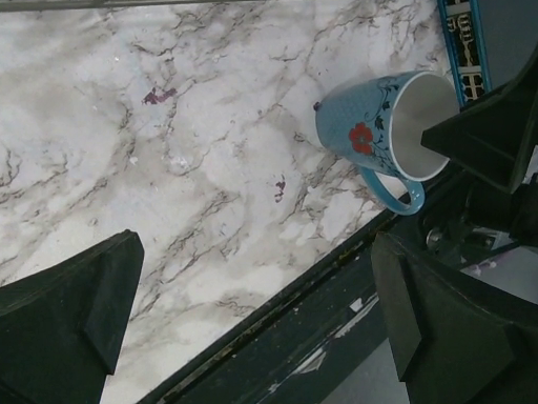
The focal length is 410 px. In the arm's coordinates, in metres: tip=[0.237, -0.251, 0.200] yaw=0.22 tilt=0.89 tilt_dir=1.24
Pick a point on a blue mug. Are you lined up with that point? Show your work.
Blue mug: pixel (372, 122)
Spot straight below the gripper: (129, 185)
Offset right in the picture: about 0.159 m
Offset up in the picture: about 0.045 m
Picture right, in the arm's axes = (cos(yaw), sin(yaw)) = (cos(0.22), sin(0.22)) = (0.976, 0.218)
Picture up, in the arm's axes = (-sin(yaw), cos(yaw)) = (-0.218, 0.976)
Move = offset right * picture right + offset up * picture up = 0.159 * (0.976, 0.218) + 0.045 * (-0.218, 0.976) = (0.145, 0.079) m
Goal = tip + move = (0.237, -0.251) + (0.145, 0.079) = (0.382, -0.172) m
Length of the move = sqrt(0.145^2 + 0.079^2) = 0.165 m
Lined up (within 0.02 m)? 0.165 >= 0.02, so no
